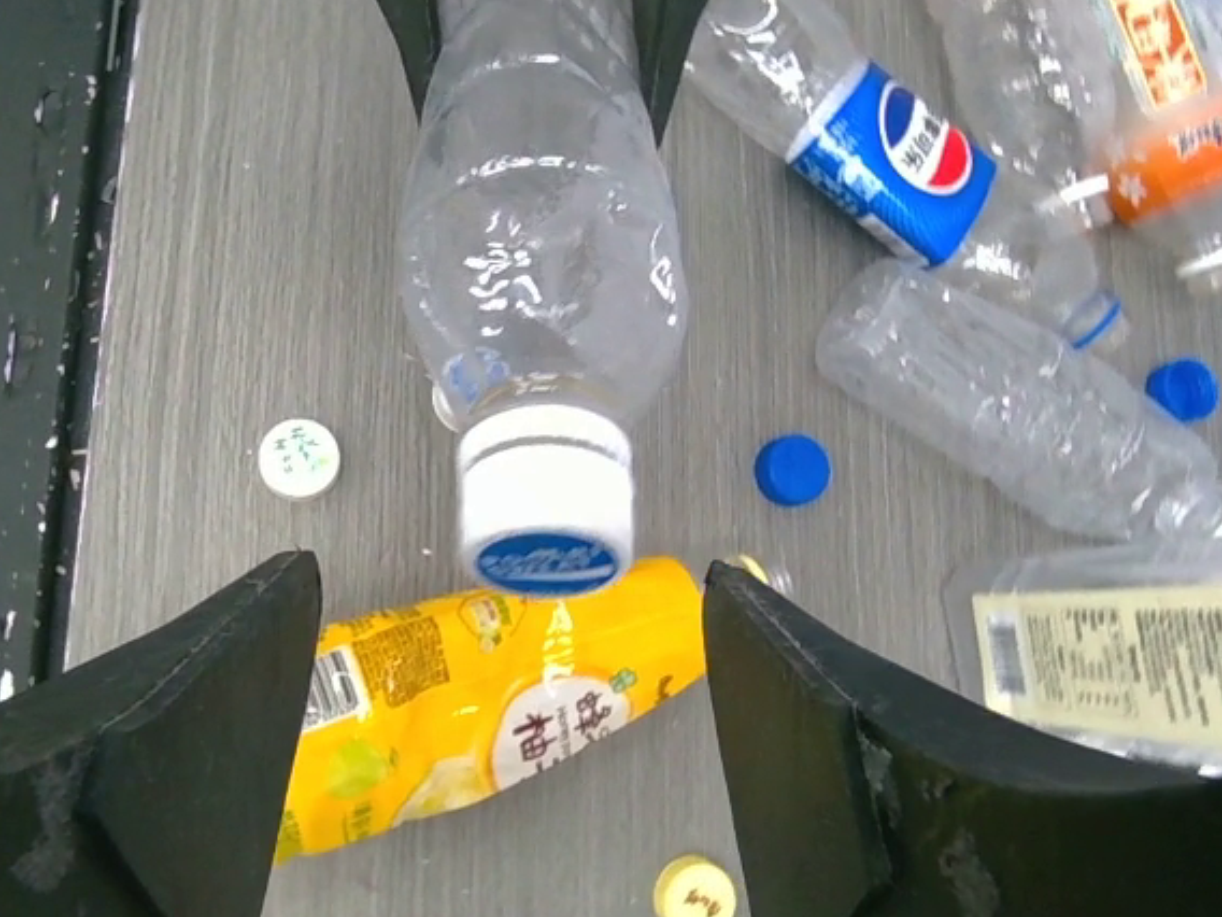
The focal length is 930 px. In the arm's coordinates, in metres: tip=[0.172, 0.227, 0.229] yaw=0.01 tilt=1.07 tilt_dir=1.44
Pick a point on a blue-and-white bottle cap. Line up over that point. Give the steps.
Blue-and-white bottle cap: at (547, 453)
Spot straight below the gripper: (488, 585)
Offset right in the image ≈ 0.008 m
Offset up in the image ≈ 0.021 m
Image right, in the arm's axes = (cos(yaw), sin(yaw)) = (cos(0.01), sin(0.01)) = (1.000, 0.010)
Image up, in the arm's axes = (-sin(yaw), cos(yaw)) = (-0.010, 1.000)
Move = offset right * image right + offset up * image up = 0.008 * (1.000, 0.010) + 0.021 * (-0.010, 1.000) = (0.008, 0.021) m
Goal = tip + move = (0.172, 0.227) + (0.008, 0.021) = (0.180, 0.248) m
Distance to move = sqrt(0.008^2 + 0.021^2) = 0.022 m
Lined up before moving (within 0.02 m)? 0.022 >= 0.02, so no
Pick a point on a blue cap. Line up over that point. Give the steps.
Blue cap: at (794, 461)
Spot straight below the gripper: (488, 585)
Offset right in the image ≈ 0.173 m
Offset up in the image ≈ 0.065 m
Image right, in the arm's axes = (cos(yaw), sin(yaw)) = (cos(0.01), sin(0.01)) = (1.000, 0.010)
Image up, in the arm's axes = (-sin(yaw), cos(yaw)) = (-0.010, 1.000)
Move = offset right * image right + offset up * image up = 0.173 * (1.000, 0.010) + 0.065 * (-0.010, 1.000) = (0.172, 0.067) m
Goal = tip + move = (0.172, 0.227) + (0.172, 0.067) = (0.344, 0.294) m
Distance to move = sqrt(0.172^2 + 0.067^2) = 0.185 m
Lined up before moving (within 0.02 m)? 0.185 >= 0.02, so no
